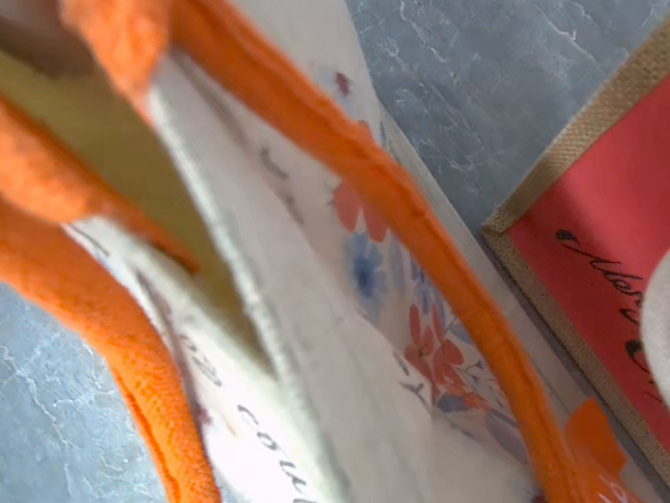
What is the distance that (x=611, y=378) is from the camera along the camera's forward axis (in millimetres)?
261

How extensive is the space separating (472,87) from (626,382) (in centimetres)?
20.2

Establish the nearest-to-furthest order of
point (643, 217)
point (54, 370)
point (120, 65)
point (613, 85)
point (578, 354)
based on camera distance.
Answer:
point (120, 65), point (613, 85), point (643, 217), point (578, 354), point (54, 370)

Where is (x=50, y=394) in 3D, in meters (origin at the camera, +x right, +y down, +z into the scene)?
(-0.156, 0.077, 0.294)

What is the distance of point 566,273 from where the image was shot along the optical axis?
259 millimetres

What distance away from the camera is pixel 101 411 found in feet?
0.951

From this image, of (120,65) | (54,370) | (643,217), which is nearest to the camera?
(120,65)

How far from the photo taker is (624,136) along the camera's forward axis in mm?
164

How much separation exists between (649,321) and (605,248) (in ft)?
0.258

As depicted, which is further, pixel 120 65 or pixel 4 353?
pixel 4 353

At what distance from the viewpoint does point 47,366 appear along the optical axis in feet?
0.974

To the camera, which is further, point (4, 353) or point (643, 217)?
point (4, 353)

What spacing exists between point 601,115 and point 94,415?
0.297 metres

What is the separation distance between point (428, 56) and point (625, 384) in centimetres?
23.4

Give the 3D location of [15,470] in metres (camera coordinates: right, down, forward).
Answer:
(-0.172, 0.114, 0.288)

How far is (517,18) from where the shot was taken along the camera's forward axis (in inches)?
12.47

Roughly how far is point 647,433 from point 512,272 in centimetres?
12.8

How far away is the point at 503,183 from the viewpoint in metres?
0.296

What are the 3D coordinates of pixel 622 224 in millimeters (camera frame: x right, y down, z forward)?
(131, -12, 196)

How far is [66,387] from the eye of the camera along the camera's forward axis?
29.4cm

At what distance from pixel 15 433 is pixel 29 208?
0.901 ft

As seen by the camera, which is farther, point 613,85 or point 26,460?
point 26,460

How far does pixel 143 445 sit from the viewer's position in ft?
0.934
